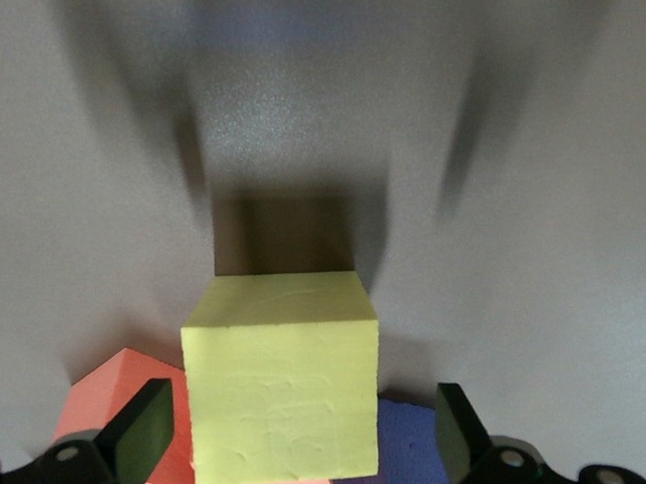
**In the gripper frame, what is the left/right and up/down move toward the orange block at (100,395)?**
left 4.2 in, down 0.9 in

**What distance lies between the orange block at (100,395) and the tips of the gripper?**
4.8 in

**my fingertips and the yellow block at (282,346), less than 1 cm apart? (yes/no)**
no

